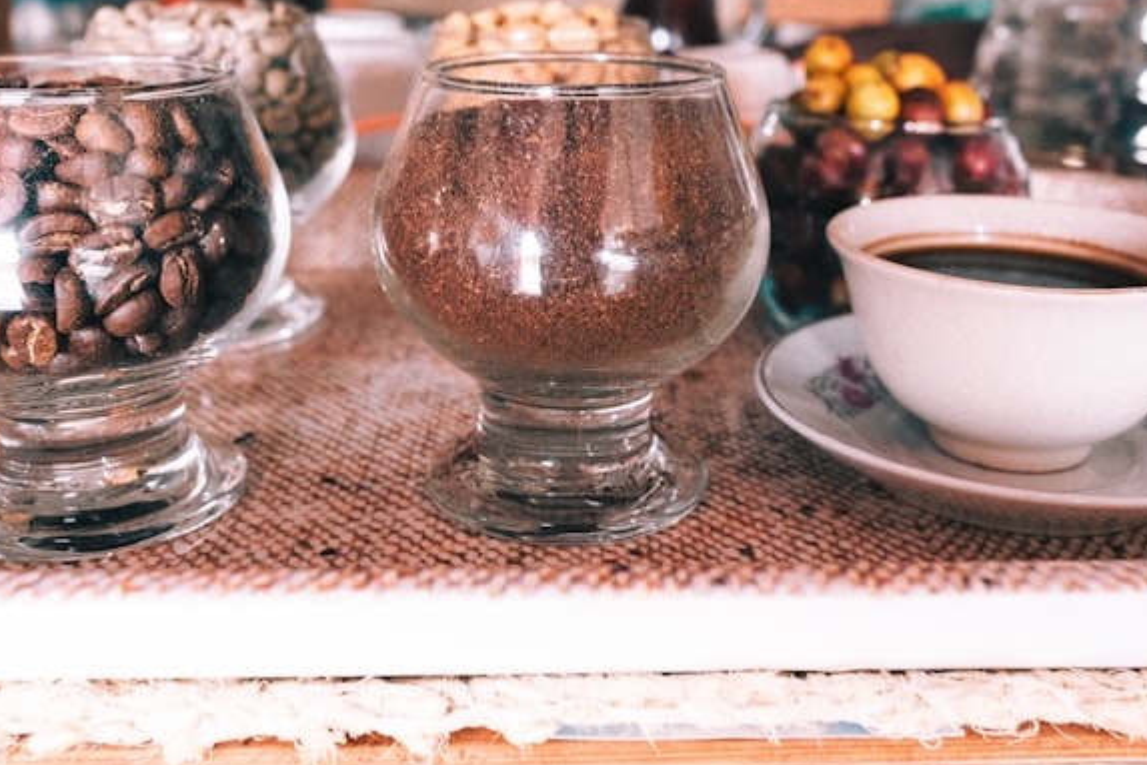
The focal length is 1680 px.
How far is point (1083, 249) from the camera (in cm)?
45.3
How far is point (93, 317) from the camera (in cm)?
38.6
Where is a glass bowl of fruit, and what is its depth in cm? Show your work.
Pixel: (865, 161)
Edge pixels: (761, 281), (961, 79)
Size in pixels = sqrt((961 - 761)**2 + (281 - 79)**2) = 284 px
Real size ~ 9.4 cm
Depth = focal length * real size / size in pixels = 1680 * 9.4 / 284 = 55.6 cm
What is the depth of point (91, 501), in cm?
41.0
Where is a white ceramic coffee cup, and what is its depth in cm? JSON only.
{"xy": [1041, 335], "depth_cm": 39.4}
